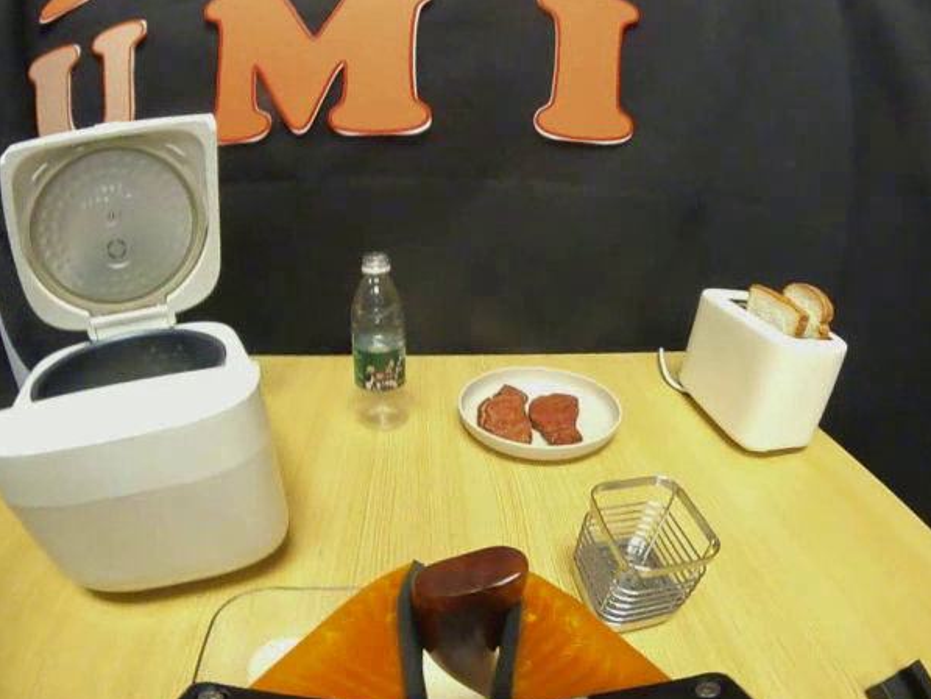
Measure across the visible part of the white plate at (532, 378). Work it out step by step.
True span: about 19.5 cm
Edge pixels: (460, 414), (621, 414)
Apparent span = 621 - 460 = 161 px
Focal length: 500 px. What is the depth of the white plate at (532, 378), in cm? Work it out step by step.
Distance from the camera = focal length * true span / apparent span = 500 * 19.5 / 161 = 60.6 cm
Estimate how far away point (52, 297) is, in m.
0.404
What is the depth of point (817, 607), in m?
0.264
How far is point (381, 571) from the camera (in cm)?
35.3
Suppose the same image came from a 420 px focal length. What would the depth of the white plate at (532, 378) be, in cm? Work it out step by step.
Distance from the camera = focal length * true span / apparent span = 420 * 19.5 / 161 = 50.9 cm
